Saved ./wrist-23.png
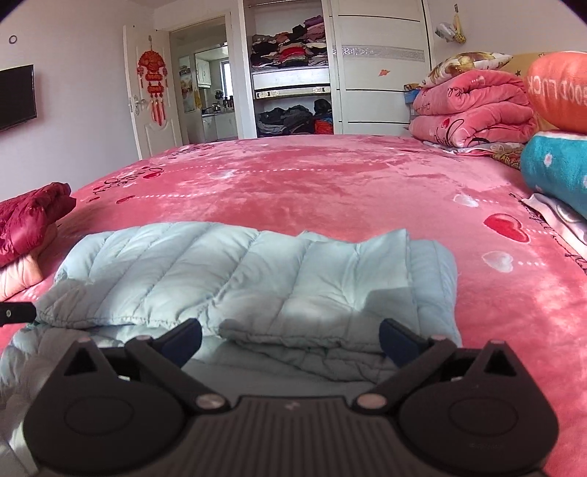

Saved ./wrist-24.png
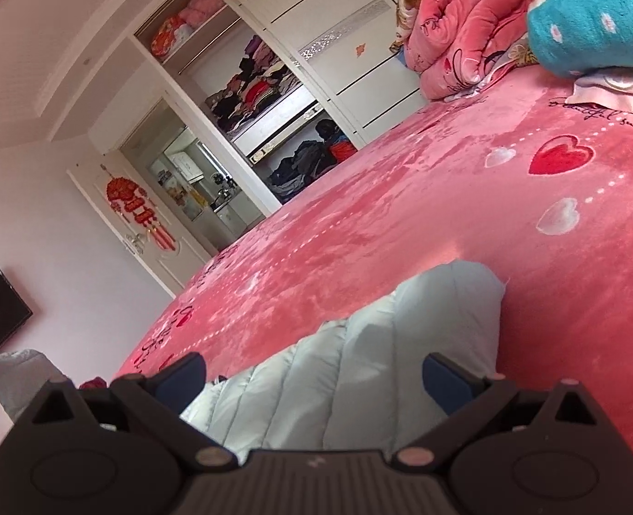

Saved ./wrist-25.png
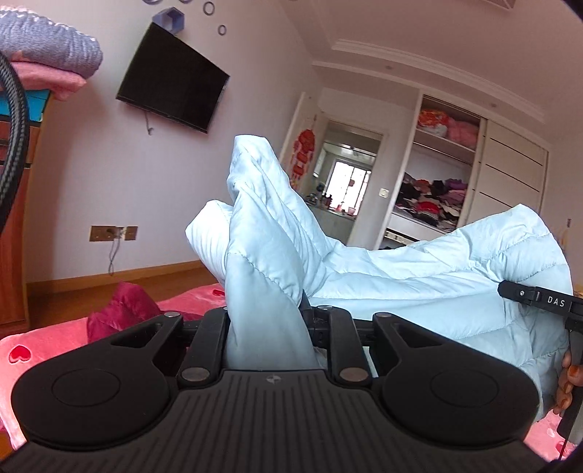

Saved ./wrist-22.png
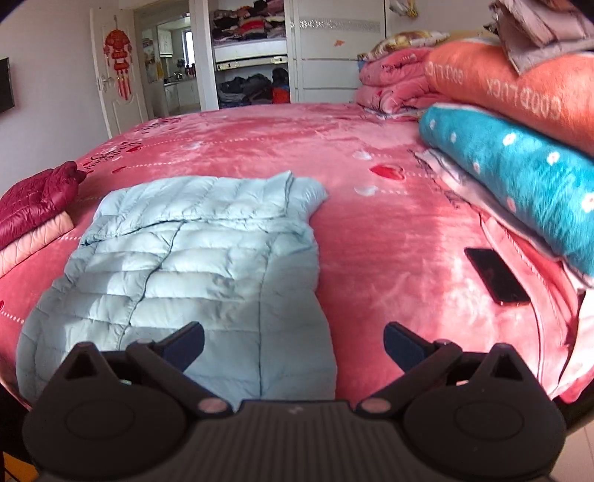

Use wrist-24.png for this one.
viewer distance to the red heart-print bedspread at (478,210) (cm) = 33
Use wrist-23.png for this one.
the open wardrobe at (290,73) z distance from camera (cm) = 195
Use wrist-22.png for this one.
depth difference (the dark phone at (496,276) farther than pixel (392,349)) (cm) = 19
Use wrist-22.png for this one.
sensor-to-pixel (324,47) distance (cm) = 188
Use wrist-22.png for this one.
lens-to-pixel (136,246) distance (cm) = 36
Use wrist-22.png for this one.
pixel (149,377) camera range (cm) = 7
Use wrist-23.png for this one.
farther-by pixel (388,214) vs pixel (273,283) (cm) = 17
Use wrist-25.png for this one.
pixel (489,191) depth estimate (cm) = 191
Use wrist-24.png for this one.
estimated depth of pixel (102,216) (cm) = 231
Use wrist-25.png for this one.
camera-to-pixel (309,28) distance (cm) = 190
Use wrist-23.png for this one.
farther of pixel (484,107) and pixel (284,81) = pixel (284,81)
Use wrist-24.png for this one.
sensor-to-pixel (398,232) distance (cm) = 42
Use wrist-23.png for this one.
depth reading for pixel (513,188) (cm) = 45
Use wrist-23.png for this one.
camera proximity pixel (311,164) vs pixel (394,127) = pixel (311,164)
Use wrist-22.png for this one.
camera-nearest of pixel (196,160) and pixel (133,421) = pixel (133,421)
